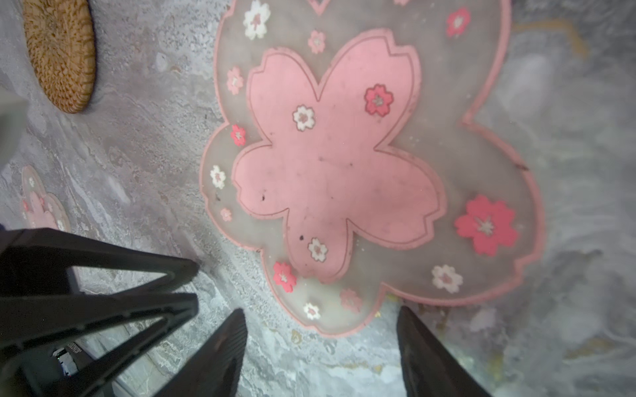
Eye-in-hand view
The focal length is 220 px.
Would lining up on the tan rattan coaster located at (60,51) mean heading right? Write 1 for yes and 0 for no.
0
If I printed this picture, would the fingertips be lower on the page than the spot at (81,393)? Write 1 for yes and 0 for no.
0
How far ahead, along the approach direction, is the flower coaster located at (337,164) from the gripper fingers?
Roughly 3.0 cm
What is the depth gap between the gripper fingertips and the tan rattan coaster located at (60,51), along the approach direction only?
Roughly 14.5 cm
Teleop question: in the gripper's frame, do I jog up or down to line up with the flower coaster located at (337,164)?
Up
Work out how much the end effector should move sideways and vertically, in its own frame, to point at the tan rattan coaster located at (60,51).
Left 20.2 cm and up 10.2 cm
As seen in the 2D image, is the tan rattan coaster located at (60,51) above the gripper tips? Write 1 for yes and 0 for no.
1
